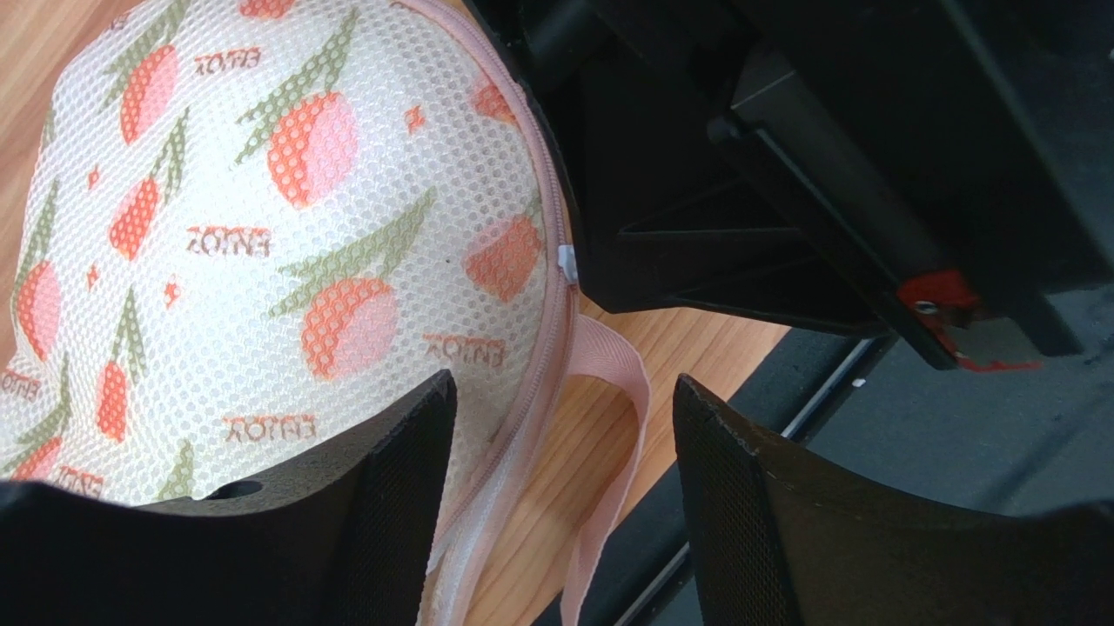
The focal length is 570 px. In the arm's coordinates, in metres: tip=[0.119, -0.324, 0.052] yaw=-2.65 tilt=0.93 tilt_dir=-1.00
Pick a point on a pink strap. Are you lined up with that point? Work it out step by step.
Pink strap: pixel (605, 355)
Going straight down, the gripper lands at: (568, 386)
Error right in the image ≈ 0.010 m
Error up in the image ≈ 0.008 m
Image right, in the arm's axes = (cos(yaw), sin(yaw)) = (cos(-2.65), sin(-2.65)) = (-0.882, -0.472)
Image up, in the arm's axes = (-sin(yaw), cos(yaw)) = (0.472, -0.882)
Move = error right × image right + error up × image up = 0.010 × (-0.882, -0.472) + 0.008 × (0.472, -0.882) = (-0.005, -0.012) m
Goal = tip + move = (0.119, -0.324) + (-0.005, -0.012) = (0.114, -0.336) m
Length of the move = √((-0.005)² + (-0.012)²) = 0.013 m
Lined up (within 0.02 m)? 0.013 < 0.02, so yes
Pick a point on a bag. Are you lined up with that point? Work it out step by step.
Bag: pixel (296, 249)
Going straight down, the gripper lands at: (568, 386)
Error right in the image ≈ -0.067 m
Error up in the image ≈ 0.036 m
Image right, in the arm's axes = (cos(yaw), sin(yaw)) = (cos(-2.65), sin(-2.65)) = (-0.882, -0.472)
Image up, in the arm's axes = (-sin(yaw), cos(yaw)) = (0.472, -0.882)
Move = error right × image right + error up × image up = -0.067 × (-0.882, -0.472) + 0.036 × (0.472, -0.882) = (0.076, 0.000) m
Goal = tip + move = (0.119, -0.324) + (0.076, 0.000) = (0.195, -0.324) m
Length of the move = √(0.076² + 0.000²) = 0.076 m
Lined up (within 0.02 m)? 0.076 ≥ 0.02, so no
